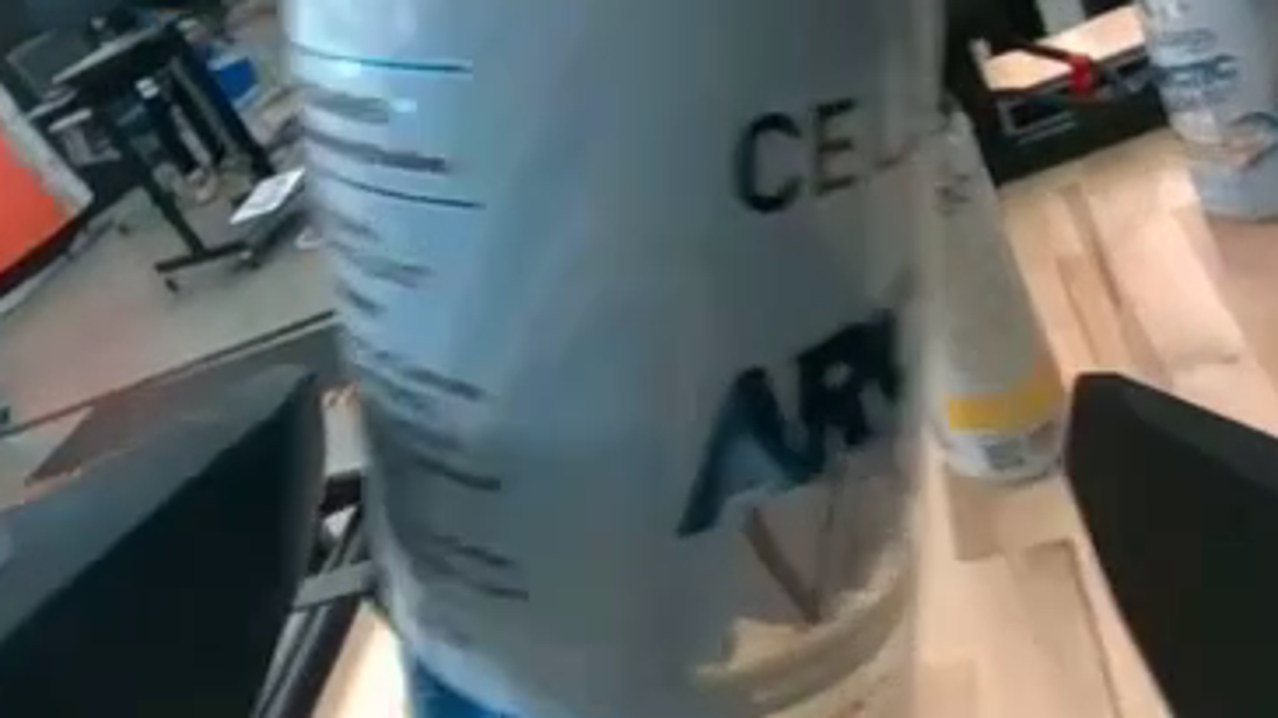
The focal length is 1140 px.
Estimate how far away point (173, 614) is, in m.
0.077
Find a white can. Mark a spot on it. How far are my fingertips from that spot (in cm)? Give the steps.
Where the fingertips would meet: pixel (699, 419), depth ≈ 11.0 cm
White can: pixel (999, 418), depth ≈ 44.0 cm
Forward = object depth − fingertip depth = 44.0 − 11.0 = 33.0 cm
Right of the fingertips ≈ 14.7 cm
Down from the fingertips ≈ 5.8 cm
Straight-line distance = √(forward² + right² + down²) = √(33.0² + 14.7² + 5.8²) = 36.6 cm
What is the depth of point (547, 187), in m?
0.085
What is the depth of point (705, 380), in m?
0.089
